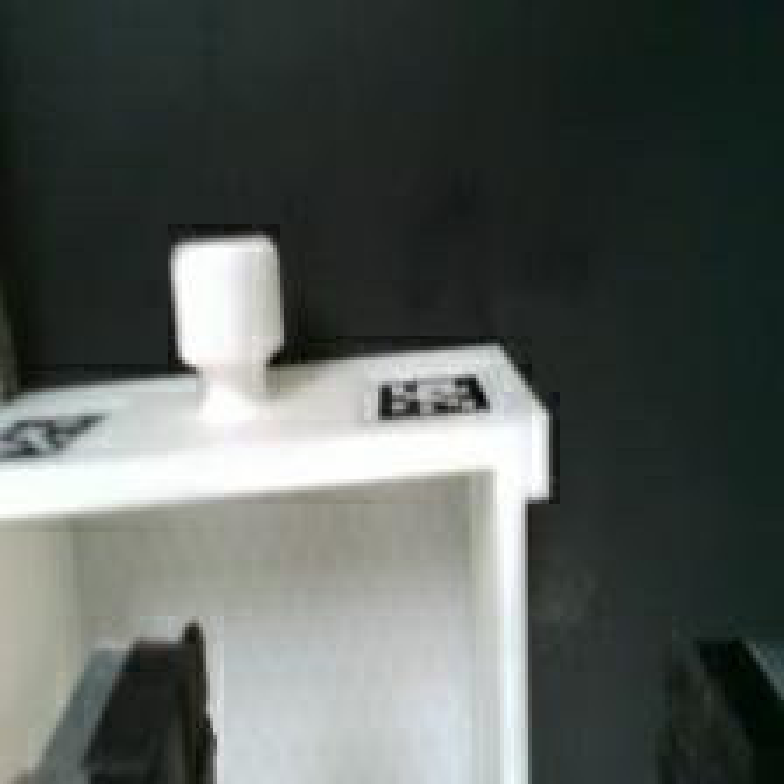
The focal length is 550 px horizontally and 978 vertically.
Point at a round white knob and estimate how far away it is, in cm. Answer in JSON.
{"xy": [225, 292], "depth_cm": 10.4}
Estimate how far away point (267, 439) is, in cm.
9.9
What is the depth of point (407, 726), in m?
0.150
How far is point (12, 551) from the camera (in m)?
0.129
